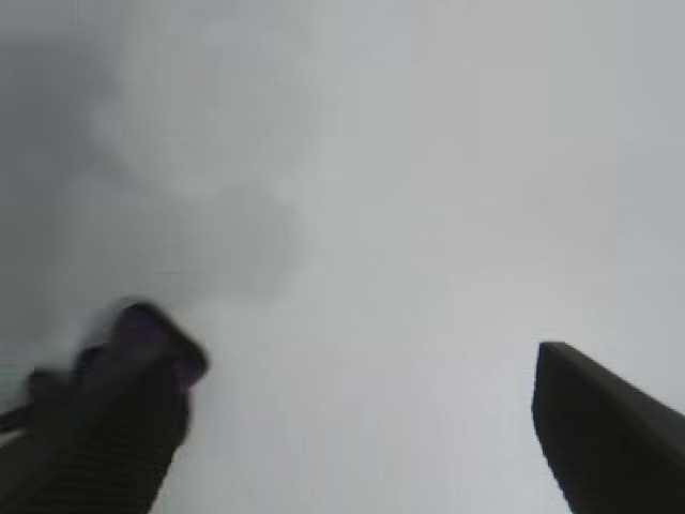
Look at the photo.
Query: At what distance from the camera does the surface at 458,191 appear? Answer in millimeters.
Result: 318
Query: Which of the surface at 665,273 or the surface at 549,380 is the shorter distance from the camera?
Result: surface at 549,380
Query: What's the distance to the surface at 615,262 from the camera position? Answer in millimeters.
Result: 321
